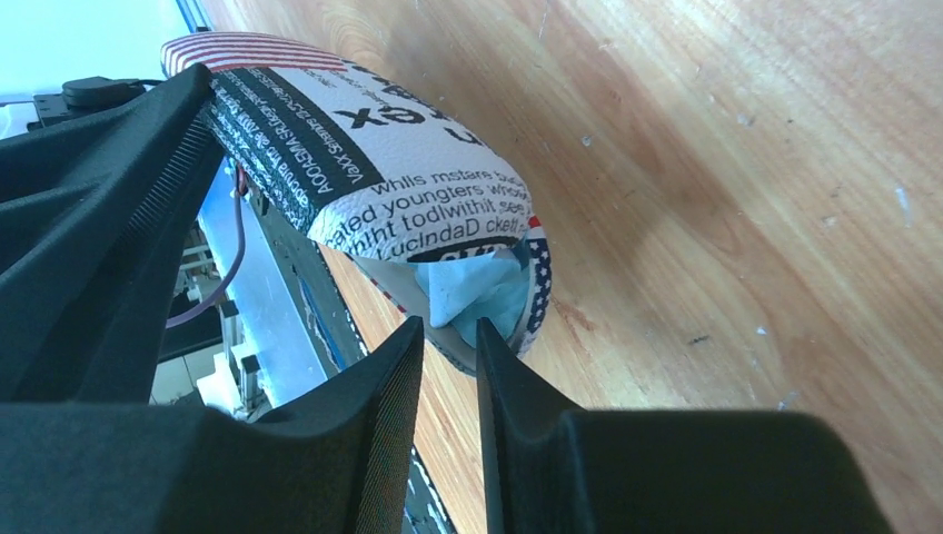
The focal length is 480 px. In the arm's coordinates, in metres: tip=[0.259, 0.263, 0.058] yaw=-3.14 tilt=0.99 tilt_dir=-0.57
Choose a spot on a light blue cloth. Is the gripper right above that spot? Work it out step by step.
Light blue cloth: at (476, 286)
Going straight down, the gripper lands at: (464, 320)
Gap right in the image ≈ 0.005 m
Gap up in the image ≈ 0.014 m
Image right, in the arm's axes = (cos(yaw), sin(yaw)) = (cos(-3.14), sin(-3.14)) = (-1.000, -0.002)
Image up, in the arm's axes = (-sin(yaw), cos(yaw)) = (0.002, -1.000)
Move = gap right · image right + gap up · image up = 0.005 · (-1.000, -0.002) + 0.014 · (0.002, -1.000) = (-0.005, -0.014) m
New position = tip + move = (0.259, 0.263) + (-0.005, -0.014) = (0.254, 0.249) m
Length of the move = √((-0.005)² + (-0.014)²) = 0.015 m
Lined up (within 0.02 m)? 0.015 < 0.02, so yes
